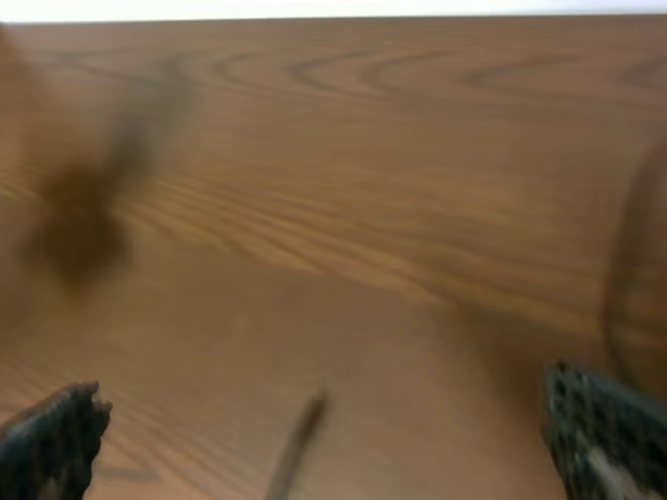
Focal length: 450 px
What is the distance between the camera and the spot at [653, 272]? Answer: Around 30.7 cm
Camera-to-spot at [91, 361] range? Answer: Around 36.3 cm
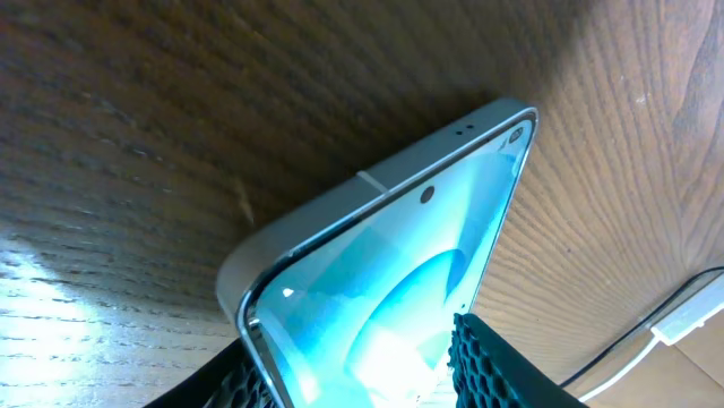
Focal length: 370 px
What is the distance between the camera and the spot at [244, 217]? Answer: Around 6.9 cm
Camera-to-spot at [54, 285] range? Answer: Around 6.0 cm
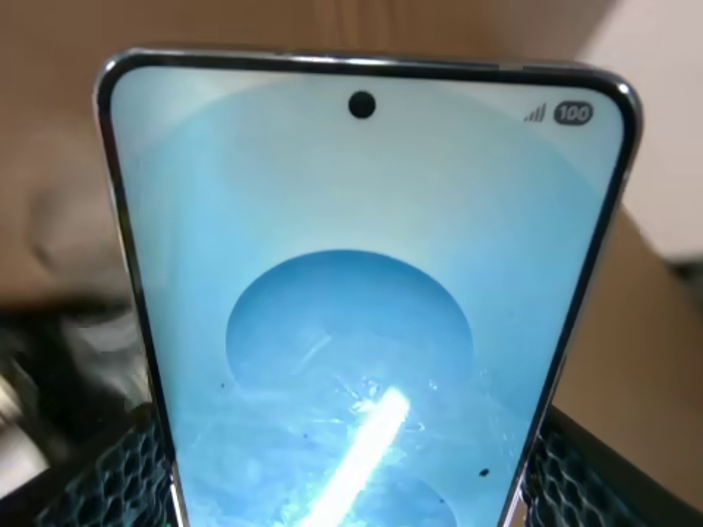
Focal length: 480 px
What is the distance between the camera and the spot at [506, 394]? Answer: Around 8.2 cm
Camera-to-spot at [368, 423] range? Answer: Around 8.7 cm
